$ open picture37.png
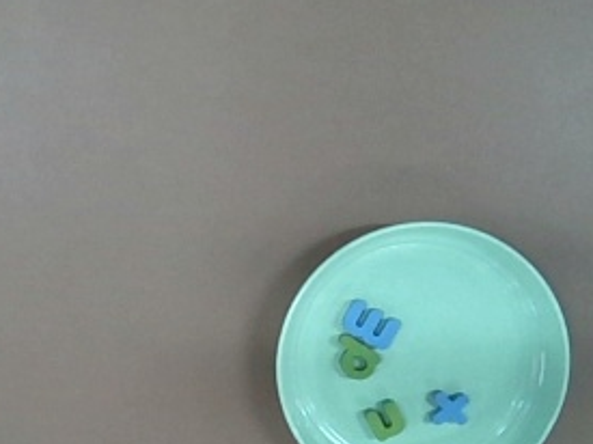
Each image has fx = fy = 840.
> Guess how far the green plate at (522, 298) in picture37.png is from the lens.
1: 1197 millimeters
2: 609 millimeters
2: 609 millimeters
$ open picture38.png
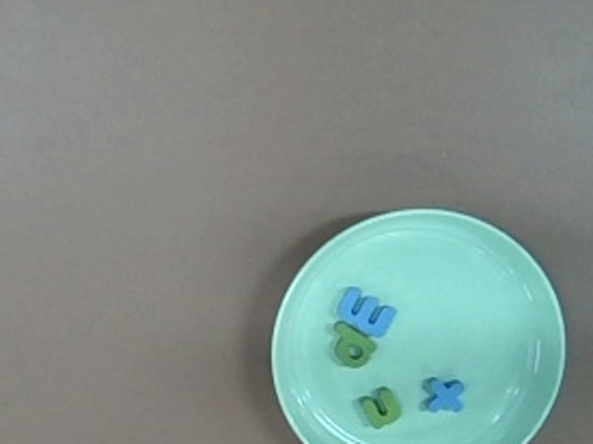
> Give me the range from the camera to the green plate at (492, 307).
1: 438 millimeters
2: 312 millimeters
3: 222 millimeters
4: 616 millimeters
4: 616 millimeters
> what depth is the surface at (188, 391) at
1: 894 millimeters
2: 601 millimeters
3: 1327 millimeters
2: 601 millimeters
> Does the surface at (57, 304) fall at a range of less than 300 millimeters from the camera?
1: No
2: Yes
1: No
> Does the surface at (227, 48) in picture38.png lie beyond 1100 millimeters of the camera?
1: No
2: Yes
1: No
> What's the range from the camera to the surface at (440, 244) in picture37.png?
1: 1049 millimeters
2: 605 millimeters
2: 605 millimeters
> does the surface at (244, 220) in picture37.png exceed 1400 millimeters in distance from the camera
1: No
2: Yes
1: No
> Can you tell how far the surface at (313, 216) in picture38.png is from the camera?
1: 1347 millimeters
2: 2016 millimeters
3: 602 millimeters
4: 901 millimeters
3: 602 millimeters
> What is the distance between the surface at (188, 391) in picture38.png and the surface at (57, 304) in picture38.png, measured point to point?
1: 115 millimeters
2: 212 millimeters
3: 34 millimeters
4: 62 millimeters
1: 115 millimeters
